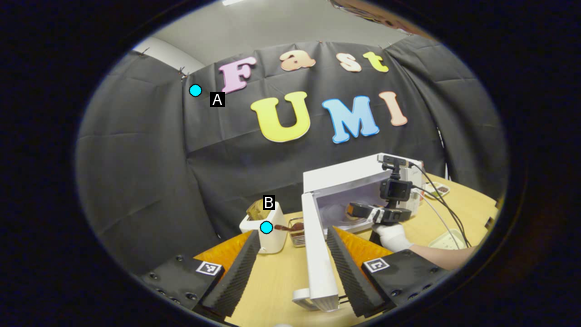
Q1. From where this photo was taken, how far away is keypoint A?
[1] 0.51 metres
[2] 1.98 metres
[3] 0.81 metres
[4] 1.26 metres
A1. [3] 0.81 metres

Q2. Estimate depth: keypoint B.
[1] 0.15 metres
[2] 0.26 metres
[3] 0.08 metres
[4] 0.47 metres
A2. [4] 0.47 metres

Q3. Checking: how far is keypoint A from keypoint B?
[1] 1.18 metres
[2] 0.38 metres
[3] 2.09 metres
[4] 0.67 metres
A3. [1] 1.18 metres

